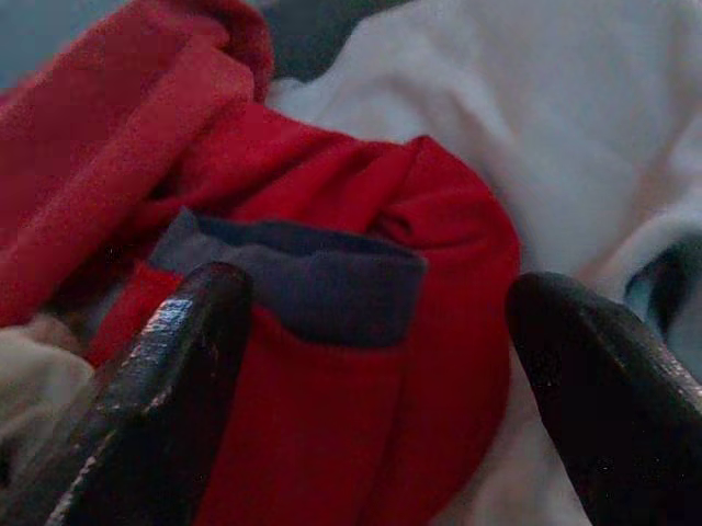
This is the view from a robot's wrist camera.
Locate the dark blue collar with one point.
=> 317,292
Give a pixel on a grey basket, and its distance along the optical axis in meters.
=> Grey basket not found.
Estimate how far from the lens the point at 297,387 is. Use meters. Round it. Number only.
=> 0.10
